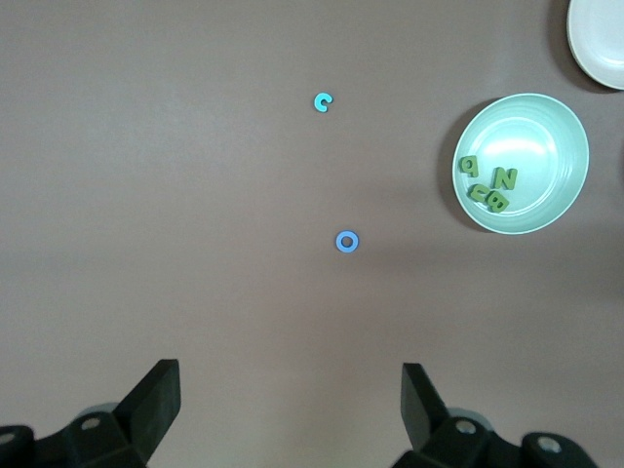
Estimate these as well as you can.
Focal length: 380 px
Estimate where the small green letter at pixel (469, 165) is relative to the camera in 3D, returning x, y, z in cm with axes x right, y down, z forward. (22.4, -10.6, 54.6)
